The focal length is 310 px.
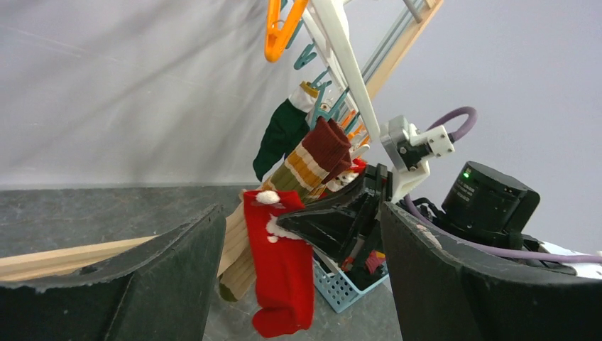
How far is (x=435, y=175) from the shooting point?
0.844 meters

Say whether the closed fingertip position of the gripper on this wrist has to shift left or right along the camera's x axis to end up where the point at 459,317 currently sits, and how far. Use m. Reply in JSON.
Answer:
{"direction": "right", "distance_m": 0.039}

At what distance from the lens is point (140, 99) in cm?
54.3

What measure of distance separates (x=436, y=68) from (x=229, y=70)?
56.8 cm

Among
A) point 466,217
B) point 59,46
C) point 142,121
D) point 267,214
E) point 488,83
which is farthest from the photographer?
point 488,83

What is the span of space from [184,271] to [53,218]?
50.6cm

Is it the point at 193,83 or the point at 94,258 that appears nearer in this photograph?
the point at 94,258

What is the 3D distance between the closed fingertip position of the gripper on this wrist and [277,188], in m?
0.233

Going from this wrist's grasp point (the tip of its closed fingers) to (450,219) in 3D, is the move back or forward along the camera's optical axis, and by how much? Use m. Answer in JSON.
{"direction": "forward", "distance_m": 0.143}

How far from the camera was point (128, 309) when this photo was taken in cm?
6.7

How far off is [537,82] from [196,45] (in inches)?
30.15

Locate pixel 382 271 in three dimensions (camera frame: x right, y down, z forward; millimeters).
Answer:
(208, 270, 827)

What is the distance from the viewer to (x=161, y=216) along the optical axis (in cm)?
59.7

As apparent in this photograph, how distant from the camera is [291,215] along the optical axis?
0.339 metres

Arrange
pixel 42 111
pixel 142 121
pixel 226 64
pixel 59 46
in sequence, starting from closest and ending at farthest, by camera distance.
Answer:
pixel 59 46
pixel 42 111
pixel 142 121
pixel 226 64

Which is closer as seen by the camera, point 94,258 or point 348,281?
point 94,258

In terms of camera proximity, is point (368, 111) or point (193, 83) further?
point (193, 83)

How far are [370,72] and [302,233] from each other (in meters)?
0.693

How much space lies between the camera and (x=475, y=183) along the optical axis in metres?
0.275

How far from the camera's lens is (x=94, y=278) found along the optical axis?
64 millimetres

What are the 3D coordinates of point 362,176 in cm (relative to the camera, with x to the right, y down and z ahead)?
(5.6, 0.5, 30.7)

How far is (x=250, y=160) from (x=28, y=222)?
0.505 meters

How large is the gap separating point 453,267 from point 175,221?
24.06 inches

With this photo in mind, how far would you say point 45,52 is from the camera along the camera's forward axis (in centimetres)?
41.2

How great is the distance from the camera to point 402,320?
11.5 cm

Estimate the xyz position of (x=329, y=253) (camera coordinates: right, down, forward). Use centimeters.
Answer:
(2.6, 8.9, 33.4)

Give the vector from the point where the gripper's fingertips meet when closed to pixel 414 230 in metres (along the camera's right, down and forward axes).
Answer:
(0.040, 0.002, -0.043)
